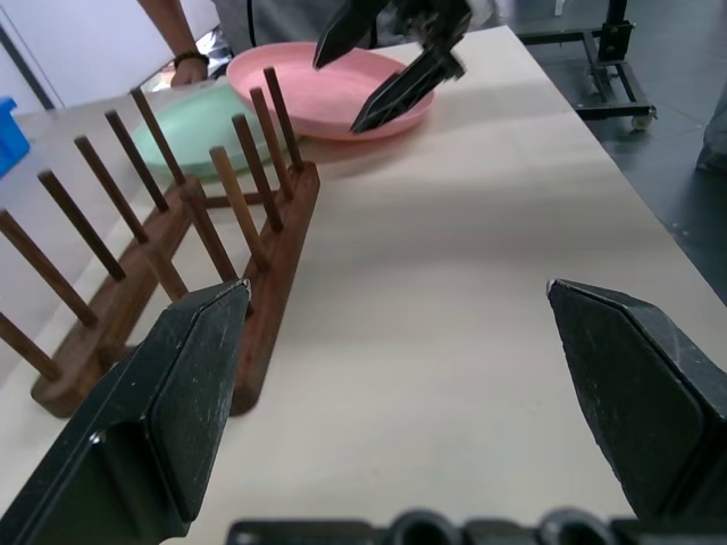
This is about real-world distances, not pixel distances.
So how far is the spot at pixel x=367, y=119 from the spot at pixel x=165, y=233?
Roughly 16.6 centimetres
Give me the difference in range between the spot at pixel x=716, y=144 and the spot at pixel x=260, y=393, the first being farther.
Roughly 91.8 centimetres
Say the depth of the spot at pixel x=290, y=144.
Roughly 34.1 centimetres
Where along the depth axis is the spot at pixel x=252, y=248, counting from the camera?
Roughly 25.8 centimetres
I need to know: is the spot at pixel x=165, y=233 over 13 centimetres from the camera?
Yes
